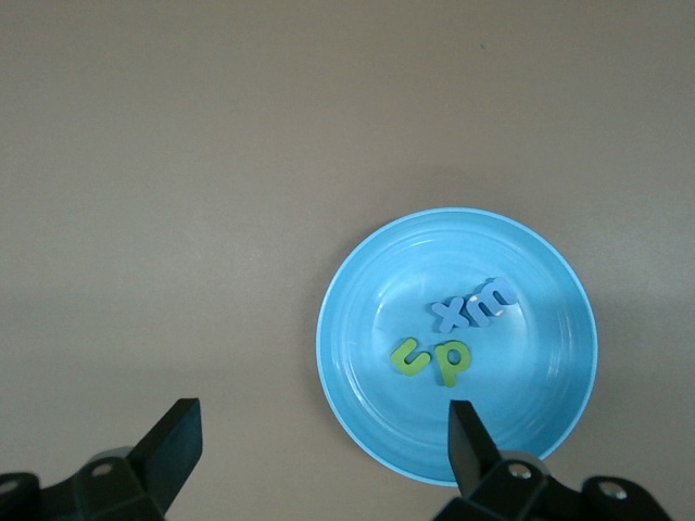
The camera's distance to the blue plate @ (543, 380) comes out to 0.31 m.
The camera depth at the point at (315, 122) is 0.34 m.
The distance between the lens and the point at (178, 271) is 0.34 m.
